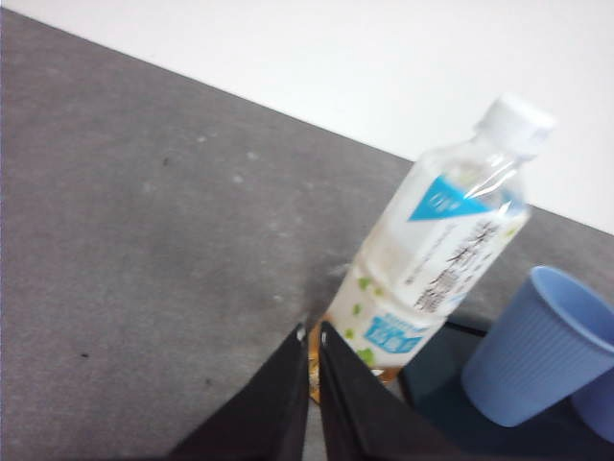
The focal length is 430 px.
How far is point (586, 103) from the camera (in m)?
0.76
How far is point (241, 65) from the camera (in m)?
0.66
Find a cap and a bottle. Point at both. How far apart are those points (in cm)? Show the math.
Cap: at (519, 127), depth ≈ 19.5 cm
Bottle: at (451, 218), depth ≈ 20.6 cm
Difference in the image plane ≈ 4.8 cm
Depth difference = 20.6 − 19.5 = 1.1 cm
Distance = √(difference in the image plane² + depth difference²) = √(4.8² + 1.1²) = 4.9 cm
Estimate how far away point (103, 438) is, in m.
0.22
